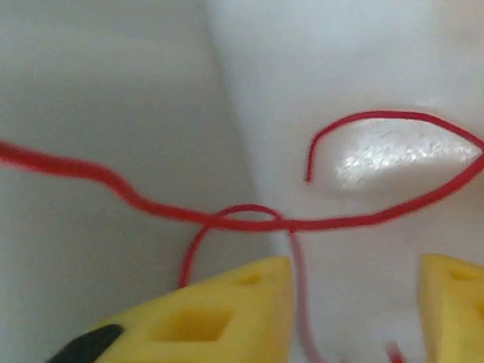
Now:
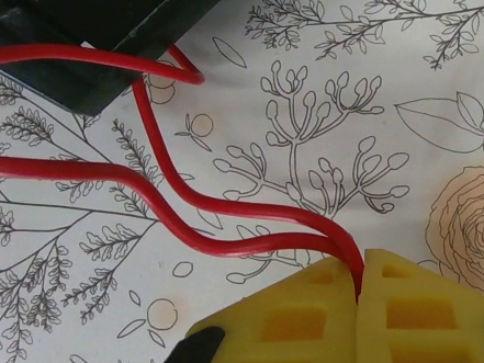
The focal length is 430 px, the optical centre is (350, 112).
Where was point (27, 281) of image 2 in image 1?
out of view
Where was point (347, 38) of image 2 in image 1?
out of view
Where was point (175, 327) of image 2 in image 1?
out of view
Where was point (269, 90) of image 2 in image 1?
out of view
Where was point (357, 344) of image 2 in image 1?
on the gripper
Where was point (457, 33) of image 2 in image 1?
out of view
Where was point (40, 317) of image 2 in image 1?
out of view
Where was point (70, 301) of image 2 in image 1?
out of view
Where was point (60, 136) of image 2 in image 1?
out of view
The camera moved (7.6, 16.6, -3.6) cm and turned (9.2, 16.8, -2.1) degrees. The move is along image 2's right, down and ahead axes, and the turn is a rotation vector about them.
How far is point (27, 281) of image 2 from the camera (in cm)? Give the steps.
In image 1: out of view, so can't triangulate
Depth by eye ≈ 12.5 cm
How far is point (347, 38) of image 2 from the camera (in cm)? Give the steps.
In image 1: out of view, so can't triangulate
Depth by eye ≈ 12.5 cm
